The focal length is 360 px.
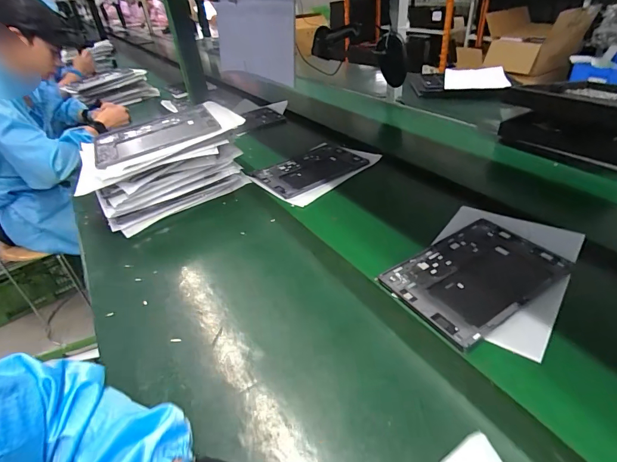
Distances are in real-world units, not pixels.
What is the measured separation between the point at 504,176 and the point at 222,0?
3.739ft

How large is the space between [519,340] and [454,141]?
2.472 feet

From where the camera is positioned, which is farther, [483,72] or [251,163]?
[483,72]

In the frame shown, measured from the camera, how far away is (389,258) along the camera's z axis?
604 millimetres

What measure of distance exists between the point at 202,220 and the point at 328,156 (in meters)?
0.39

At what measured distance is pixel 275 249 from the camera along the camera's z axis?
662mm

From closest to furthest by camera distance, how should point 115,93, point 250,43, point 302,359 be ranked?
point 302,359 → point 250,43 → point 115,93

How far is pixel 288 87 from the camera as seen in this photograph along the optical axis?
64.44 inches

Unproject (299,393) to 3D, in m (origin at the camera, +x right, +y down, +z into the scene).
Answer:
(-0.011, 0.197, 0.434)

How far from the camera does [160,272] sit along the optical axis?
65.4 cm

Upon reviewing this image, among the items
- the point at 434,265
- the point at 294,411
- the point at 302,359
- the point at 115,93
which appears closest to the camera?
the point at 294,411

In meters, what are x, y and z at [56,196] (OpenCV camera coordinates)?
(-0.850, -0.118, 1.210)

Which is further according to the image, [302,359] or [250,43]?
[250,43]

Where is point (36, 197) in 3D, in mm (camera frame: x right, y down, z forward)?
(-900, -110, 1185)

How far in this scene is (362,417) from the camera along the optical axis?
1.306ft

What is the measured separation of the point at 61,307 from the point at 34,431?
1.72 meters

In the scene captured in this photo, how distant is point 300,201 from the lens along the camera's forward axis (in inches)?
31.67

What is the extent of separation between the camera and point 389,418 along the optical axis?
1.282ft

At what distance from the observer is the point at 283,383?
44.7 cm

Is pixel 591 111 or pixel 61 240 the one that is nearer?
pixel 591 111

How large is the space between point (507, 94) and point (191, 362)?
100.6 cm

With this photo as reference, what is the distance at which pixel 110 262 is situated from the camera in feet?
2.31

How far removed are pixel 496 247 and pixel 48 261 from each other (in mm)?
1848
